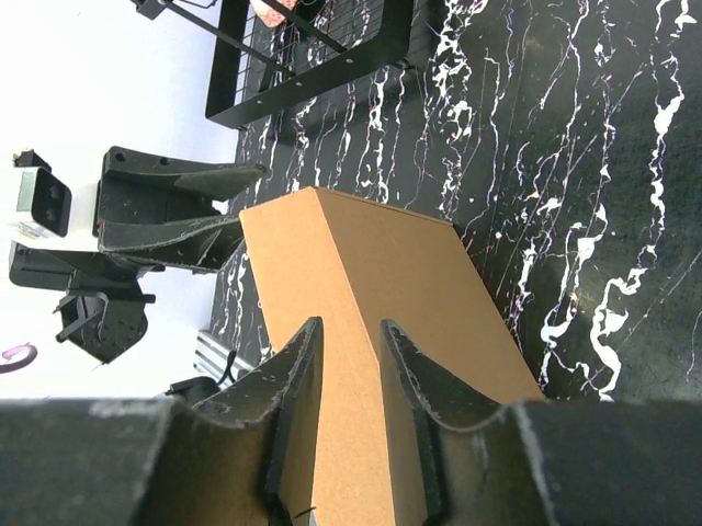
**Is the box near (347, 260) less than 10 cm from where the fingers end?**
No

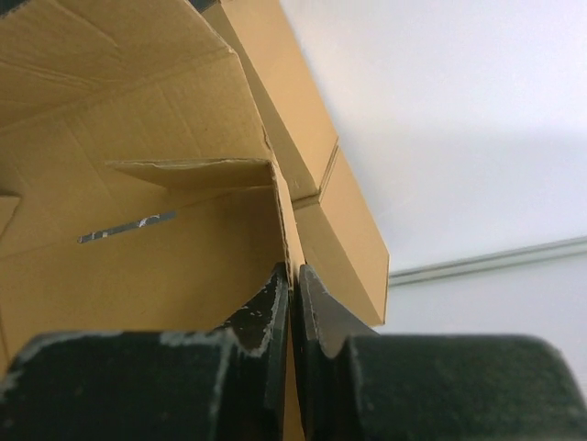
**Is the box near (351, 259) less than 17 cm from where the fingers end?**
No

